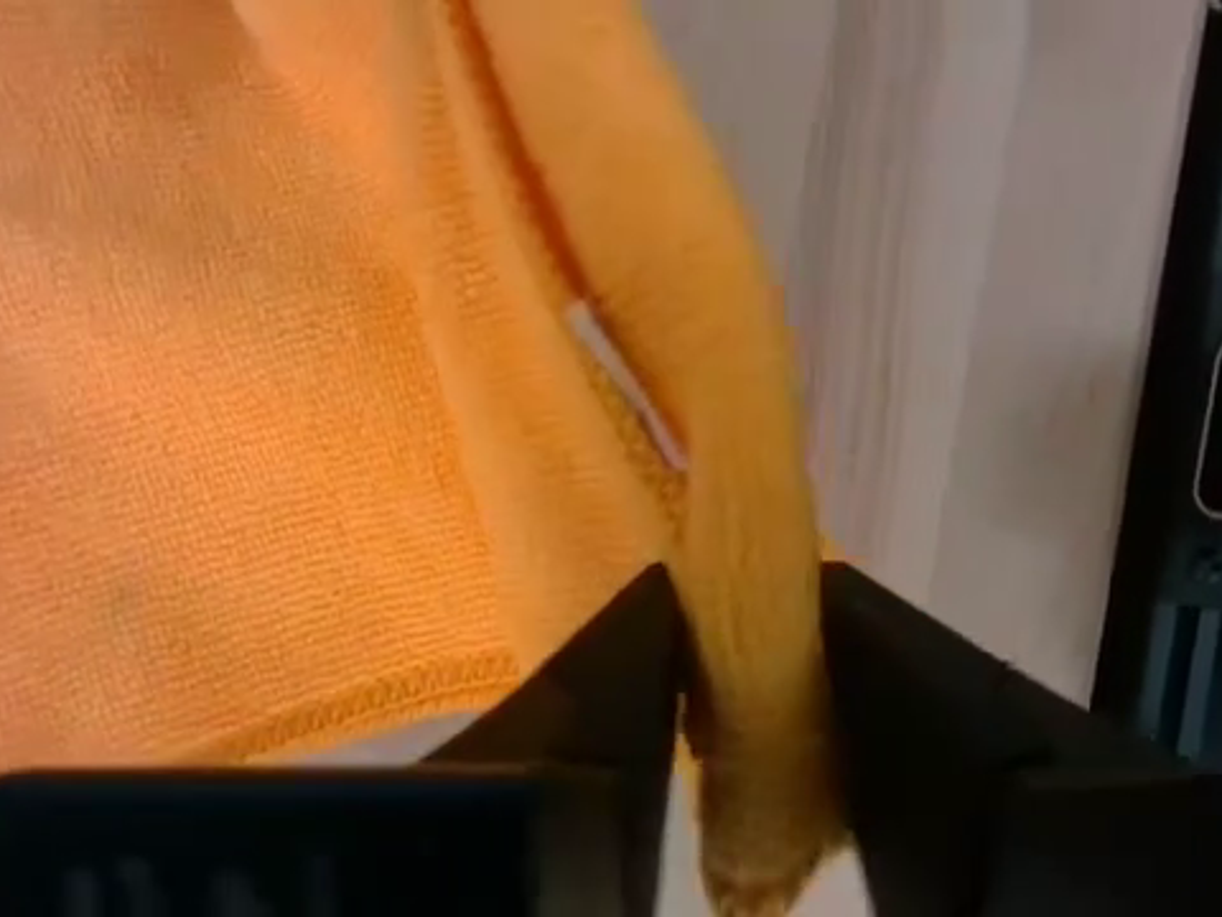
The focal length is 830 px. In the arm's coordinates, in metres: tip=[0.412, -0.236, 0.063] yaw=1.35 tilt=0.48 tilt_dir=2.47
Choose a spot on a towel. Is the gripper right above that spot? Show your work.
Towel: pixel (268, 482)
Spot straight below the gripper: (745, 611)
Error right in the image ≈ -0.072 m
Error up in the image ≈ 0.020 m
Image right, in the arm's axes = (cos(yaw), sin(yaw)) = (cos(1.35), sin(1.35)) = (0.219, 0.976)
Image up, in the arm's axes = (-sin(yaw), cos(yaw)) = (-0.976, 0.219)
Move = error right * image right + error up * image up = -0.072 * (0.219, 0.976) + 0.020 * (-0.976, 0.219) = (-0.035, -0.066) m
Target = tip + move = (0.412, -0.236) + (-0.035, -0.066) = (0.377, -0.302) m
Length of the move = sqrt((-0.035)^2 + (-0.066)^2) = 0.075 m
Lined up (within 0.02 m)? 0.075 >= 0.02, so no
